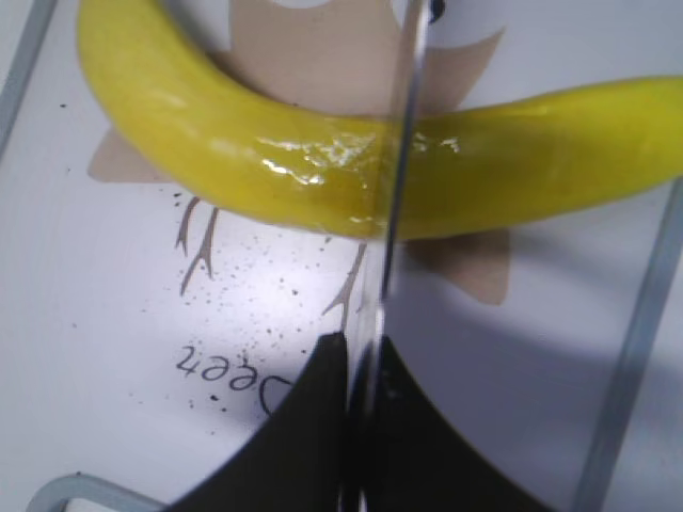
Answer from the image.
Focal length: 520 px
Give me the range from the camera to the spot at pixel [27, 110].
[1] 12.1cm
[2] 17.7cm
[2]
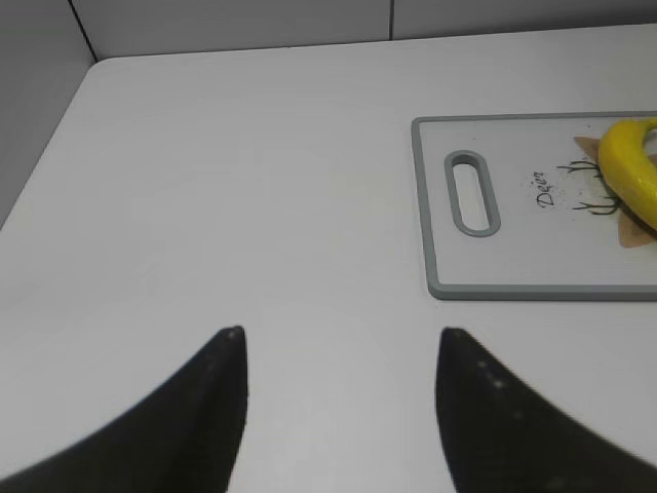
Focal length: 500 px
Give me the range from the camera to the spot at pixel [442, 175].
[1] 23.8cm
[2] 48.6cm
[2]
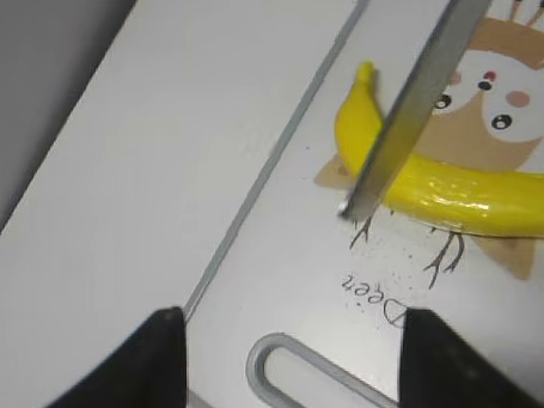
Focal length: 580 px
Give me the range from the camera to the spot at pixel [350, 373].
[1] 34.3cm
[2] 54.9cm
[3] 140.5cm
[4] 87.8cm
[1]
